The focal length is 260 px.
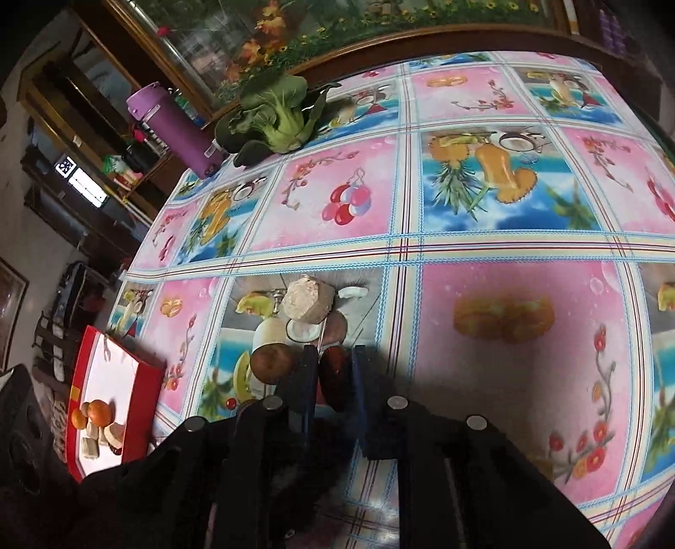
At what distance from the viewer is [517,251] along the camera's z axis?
0.112 metres

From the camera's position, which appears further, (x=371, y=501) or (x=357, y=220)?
(x=357, y=220)

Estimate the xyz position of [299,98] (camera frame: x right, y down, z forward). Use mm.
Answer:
(-39, -206, 230)

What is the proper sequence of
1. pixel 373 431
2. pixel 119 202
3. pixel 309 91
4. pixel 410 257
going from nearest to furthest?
pixel 373 431 → pixel 410 257 → pixel 309 91 → pixel 119 202

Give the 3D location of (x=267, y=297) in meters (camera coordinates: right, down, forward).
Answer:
(-0.045, 0.008, 0.172)

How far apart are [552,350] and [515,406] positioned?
30mm

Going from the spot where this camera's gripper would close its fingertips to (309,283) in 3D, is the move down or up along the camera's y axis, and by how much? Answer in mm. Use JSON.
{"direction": "up", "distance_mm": 38}

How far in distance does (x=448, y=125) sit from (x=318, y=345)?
21.3 cm

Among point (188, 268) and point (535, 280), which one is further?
point (188, 268)

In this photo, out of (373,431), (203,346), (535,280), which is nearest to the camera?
(373,431)

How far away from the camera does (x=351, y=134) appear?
0.776 feet

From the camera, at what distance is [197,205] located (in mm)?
330

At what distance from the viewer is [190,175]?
1.362ft

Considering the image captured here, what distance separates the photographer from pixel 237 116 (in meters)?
0.222

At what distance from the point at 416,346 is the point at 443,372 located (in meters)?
0.018

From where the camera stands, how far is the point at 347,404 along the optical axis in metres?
0.112

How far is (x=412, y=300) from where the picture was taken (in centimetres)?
12.7

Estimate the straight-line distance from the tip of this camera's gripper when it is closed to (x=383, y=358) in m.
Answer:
0.024

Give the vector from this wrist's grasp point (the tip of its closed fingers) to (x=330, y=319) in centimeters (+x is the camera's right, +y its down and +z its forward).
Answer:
(-0.3, -1.8, 1.4)

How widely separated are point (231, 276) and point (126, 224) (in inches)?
151.28

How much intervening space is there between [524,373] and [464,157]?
0.152m

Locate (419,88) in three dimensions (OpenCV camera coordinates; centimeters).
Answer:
(10.1, -23.4, 23.1)

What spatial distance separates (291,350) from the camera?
0.427ft

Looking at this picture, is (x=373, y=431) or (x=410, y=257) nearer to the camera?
(x=373, y=431)

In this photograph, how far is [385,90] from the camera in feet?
0.840

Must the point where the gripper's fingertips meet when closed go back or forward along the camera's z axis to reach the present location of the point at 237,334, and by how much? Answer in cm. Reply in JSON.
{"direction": "forward", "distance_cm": 4.1}

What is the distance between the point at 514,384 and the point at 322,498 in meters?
0.103
